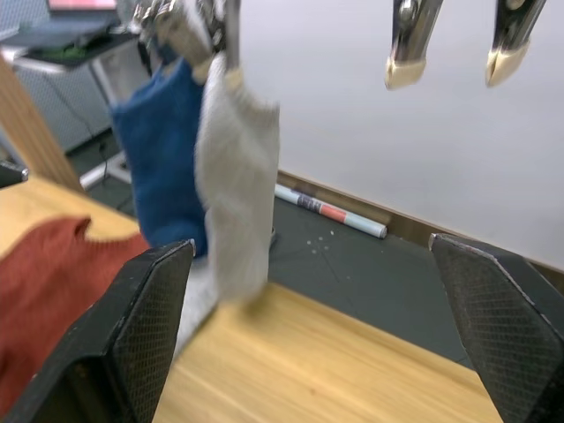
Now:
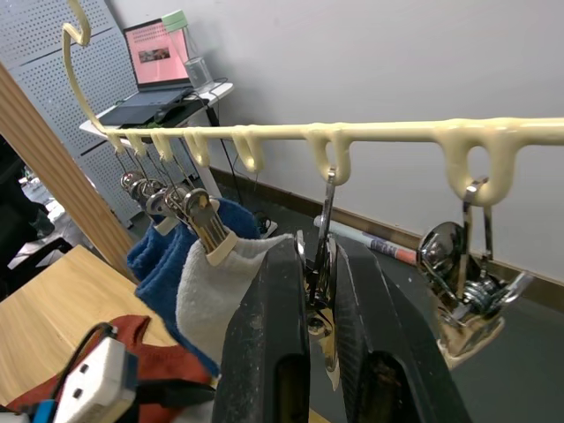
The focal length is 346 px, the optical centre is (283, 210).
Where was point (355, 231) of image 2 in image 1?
[284, 189]
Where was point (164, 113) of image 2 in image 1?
[87, 40]
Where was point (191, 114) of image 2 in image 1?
[119, 45]
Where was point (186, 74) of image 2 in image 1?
[112, 4]
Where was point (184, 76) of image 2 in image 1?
[108, 6]
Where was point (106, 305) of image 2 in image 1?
[34, 210]
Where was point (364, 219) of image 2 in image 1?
[292, 176]
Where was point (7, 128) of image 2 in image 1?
out of view
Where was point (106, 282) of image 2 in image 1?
[31, 190]
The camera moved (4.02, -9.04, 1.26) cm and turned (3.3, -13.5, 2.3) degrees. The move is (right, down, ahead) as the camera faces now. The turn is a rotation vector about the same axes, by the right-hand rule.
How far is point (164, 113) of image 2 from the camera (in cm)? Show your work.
Match in image 1: (87, 40)
Lens distortion: small
With the camera's turn undone = (87, 40) rotated by (-3.3, 13.5, -2.3) degrees = (182, 84)
Disparity in y = 84 - 113 = -29 px
Pixels from centre = 84 - 210 = -126 px
Depth = (focal length × move down - pixels from centre × move ahead) / disparity = (346 × (-9.04) - (-126) × 1.26) / (-29) = (-3127.84 - (-158.76)) / (-29) = -2969.08 / (-29) = 102.4 cm
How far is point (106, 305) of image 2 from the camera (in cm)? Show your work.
Match in image 1: (34, 210)
Lens distortion: small
With the camera's turn undone = (34, 210) rotated by (-3.3, 13.5, -2.3) degrees = (142, 236)
Disparity in y = 236 - 305 = -69 px
Pixels from centre = 236 - 210 = 26 px
Depth = (focal length × move down - pixels from centre × move ahead) / disparity = (346 × (-9.04) - 26 × 1.26) / (-69) = (-3127.84 - 32.76) / (-69) = -3160.6 / (-69) = 45.8 cm
